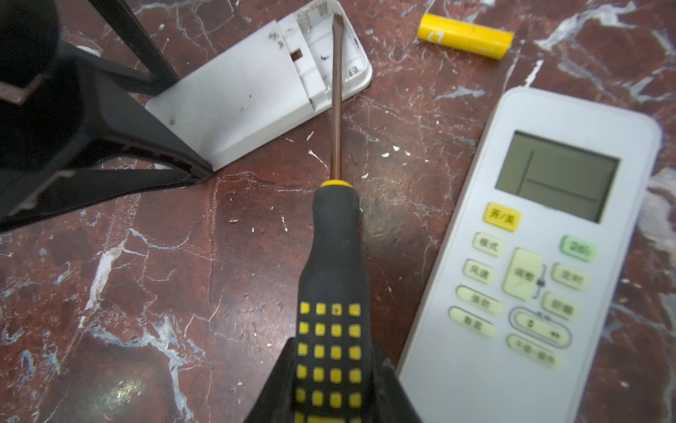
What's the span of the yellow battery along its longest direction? 1.7 inches
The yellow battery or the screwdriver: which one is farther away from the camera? The yellow battery
